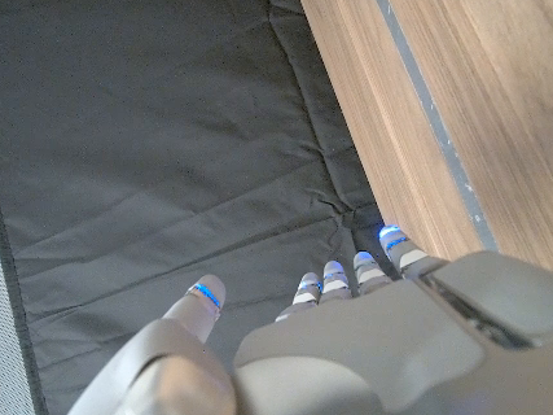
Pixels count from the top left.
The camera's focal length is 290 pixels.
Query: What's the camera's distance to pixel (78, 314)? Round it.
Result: 62 centimeters from the camera.
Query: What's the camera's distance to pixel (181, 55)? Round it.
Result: 64 centimeters from the camera.
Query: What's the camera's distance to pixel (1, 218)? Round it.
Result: 68 centimeters from the camera.
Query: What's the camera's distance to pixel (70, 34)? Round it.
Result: 69 centimeters from the camera.
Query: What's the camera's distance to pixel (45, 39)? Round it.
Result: 70 centimeters from the camera.
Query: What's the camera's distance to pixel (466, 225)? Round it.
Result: 24 centimeters from the camera.
